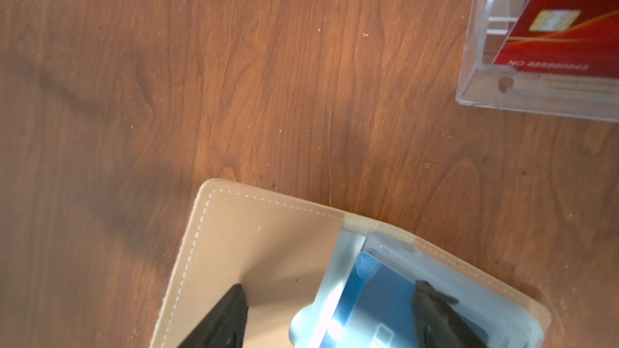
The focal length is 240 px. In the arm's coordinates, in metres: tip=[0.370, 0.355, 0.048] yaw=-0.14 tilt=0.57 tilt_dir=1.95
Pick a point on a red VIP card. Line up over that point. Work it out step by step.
Red VIP card: pixel (612, 17)
Going straight down, the gripper lands at: (354, 263)
Error right in the picture ≈ 0.089 m
Error up in the picture ≈ 0.092 m
Picture right, in the arm's axes = (cos(yaw), sin(yaw)) = (cos(-0.14), sin(-0.14)) = (0.990, -0.140)
Picture up, in the arm's axes = (-sin(yaw), cos(yaw)) = (0.140, 0.990)
Move = error right × picture right + error up × picture up = 0.089 × (0.990, -0.140) + 0.092 × (0.140, 0.990) = (0.101, 0.079) m
Target = tip + move = (0.370, 0.355) + (0.101, 0.079) = (0.471, 0.434) m
Length of the move = √(0.101² + 0.079²) = 0.128 m
Lined up before moving (within 0.02 m)? 0.128 ≥ 0.02, so no
